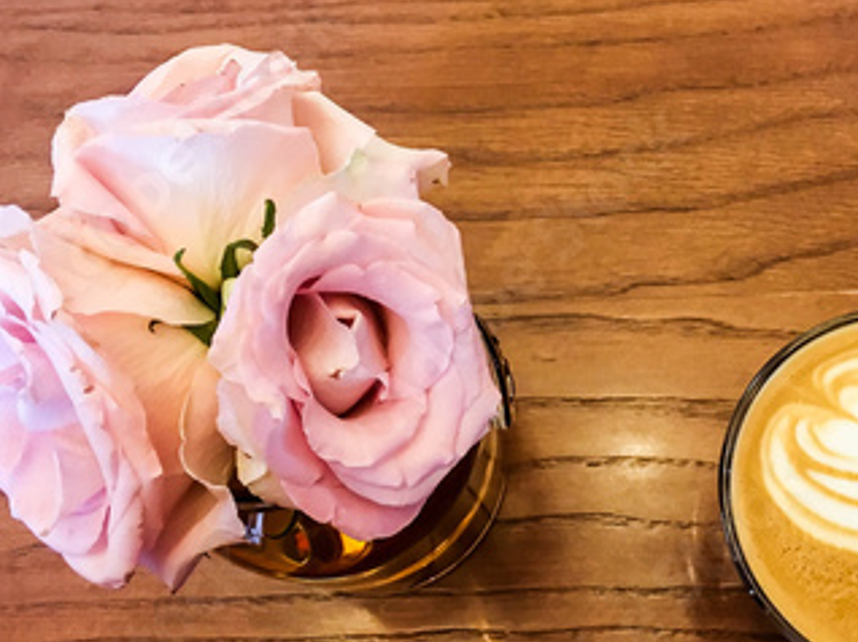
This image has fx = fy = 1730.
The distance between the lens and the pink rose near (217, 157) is 310 mm.
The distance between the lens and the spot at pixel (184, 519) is 322 mm.
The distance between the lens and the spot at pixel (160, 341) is 317 mm.
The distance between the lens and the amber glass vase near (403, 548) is 398 mm.
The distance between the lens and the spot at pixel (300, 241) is 299 mm.
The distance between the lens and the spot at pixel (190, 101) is 323 mm.
